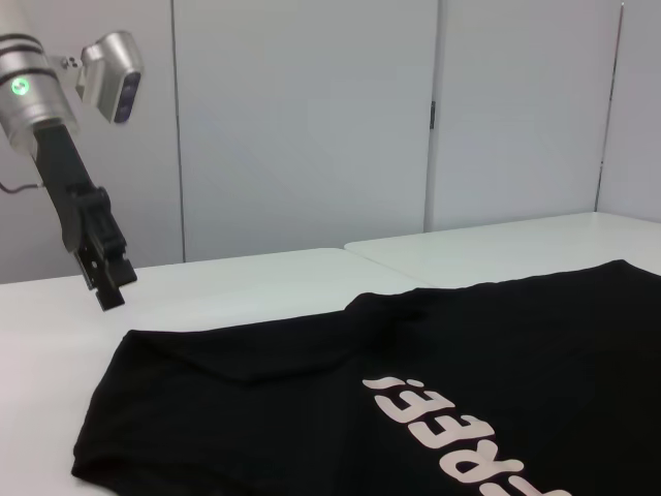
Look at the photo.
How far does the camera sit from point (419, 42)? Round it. The camera is 0.97 m from point (419, 42).
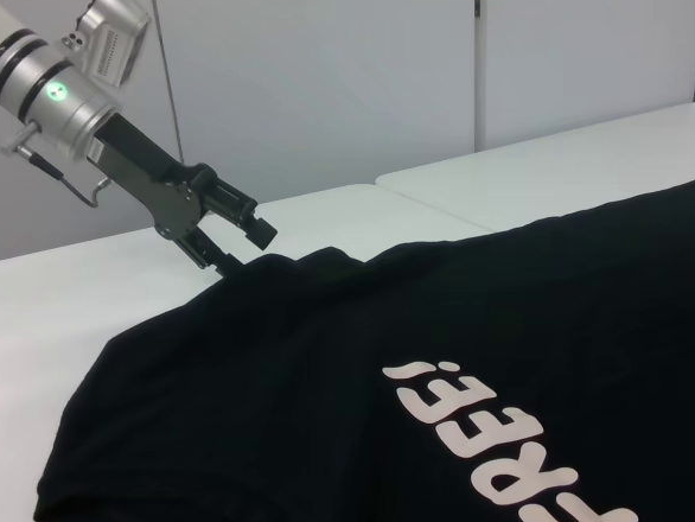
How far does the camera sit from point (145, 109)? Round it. The camera is 0.82 m from point (145, 109).
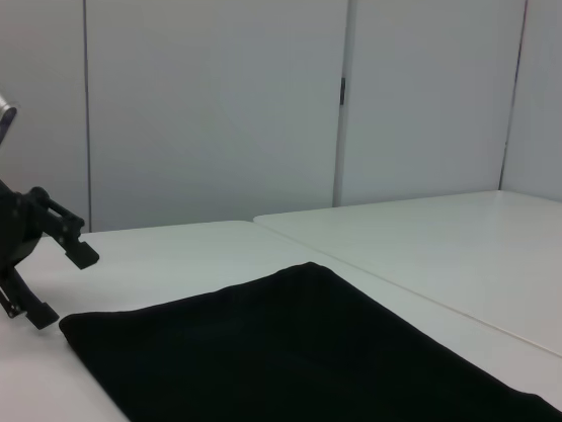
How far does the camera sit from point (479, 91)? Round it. The camera is 1.14 m from point (479, 91).
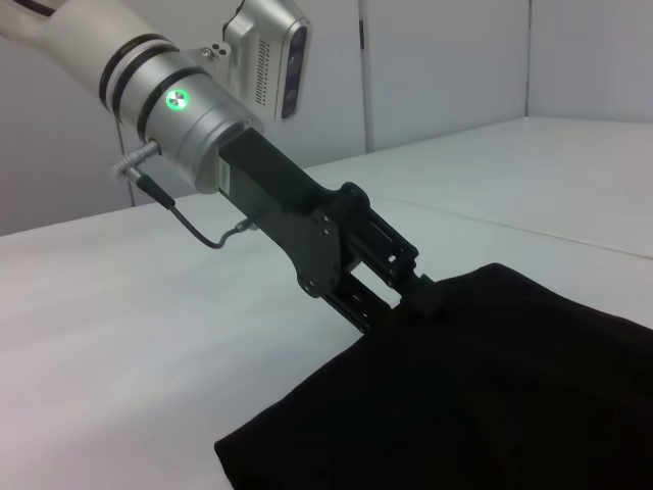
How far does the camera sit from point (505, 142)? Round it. The camera is 1.05 m from point (505, 142).
